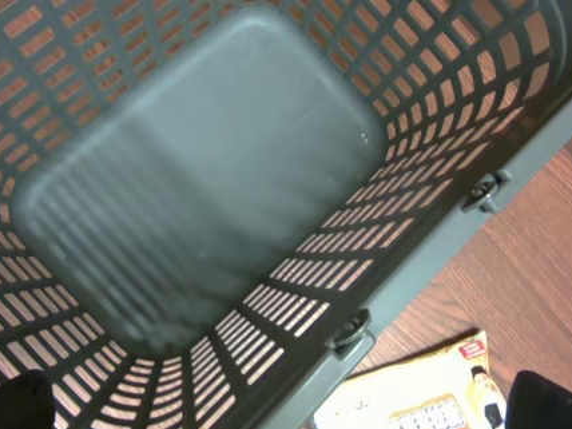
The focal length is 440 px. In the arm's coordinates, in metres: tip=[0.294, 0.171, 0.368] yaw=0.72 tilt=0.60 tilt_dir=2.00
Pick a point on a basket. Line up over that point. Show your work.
Basket: pixel (171, 185)
Spot straight below the gripper: (203, 313)
Error right in the picture ≈ -0.036 m
Error up in the picture ≈ 0.130 m
Picture right, in the arm's axes = (cos(yaw), sin(yaw)) = (cos(0.72), sin(0.72)) = (0.752, 0.659)
Picture up, in the arm's axes = (-sin(yaw), cos(yaw)) = (-0.659, 0.752)
Move = error right · picture right + error up · picture up = -0.036 · (0.752, 0.659) + 0.130 · (-0.659, 0.752) = (-0.113, 0.074) m
New position = tip + move = (0.294, 0.171) + (-0.113, 0.074) = (0.181, 0.245) m
Length of the move = √((-0.113)² + 0.074²) = 0.135 m
Lined up before moving (within 0.02 m)? 0.135 ≥ 0.02, so no
